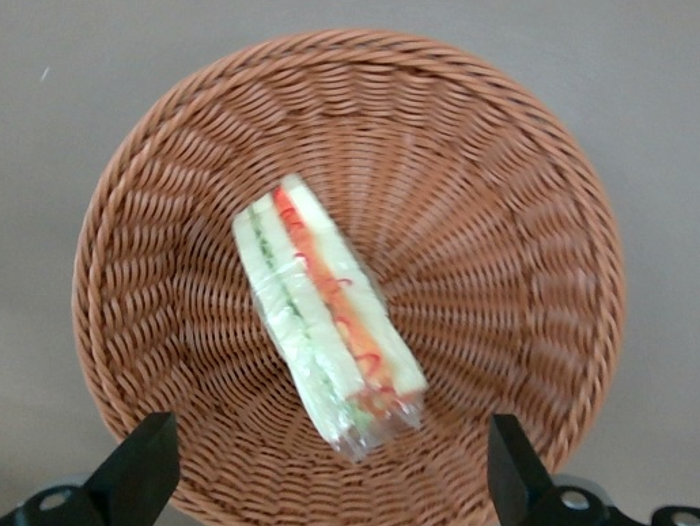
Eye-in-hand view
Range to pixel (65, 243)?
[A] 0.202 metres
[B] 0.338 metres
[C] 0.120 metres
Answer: [B]
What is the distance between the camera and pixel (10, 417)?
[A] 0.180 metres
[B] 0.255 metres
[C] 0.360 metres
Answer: [C]
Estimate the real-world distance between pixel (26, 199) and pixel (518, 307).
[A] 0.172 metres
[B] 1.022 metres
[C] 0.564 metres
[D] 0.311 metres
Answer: [D]
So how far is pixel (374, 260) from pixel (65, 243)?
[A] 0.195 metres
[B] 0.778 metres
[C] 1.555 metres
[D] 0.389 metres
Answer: [A]
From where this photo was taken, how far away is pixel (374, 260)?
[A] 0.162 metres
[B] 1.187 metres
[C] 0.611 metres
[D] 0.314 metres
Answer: [D]
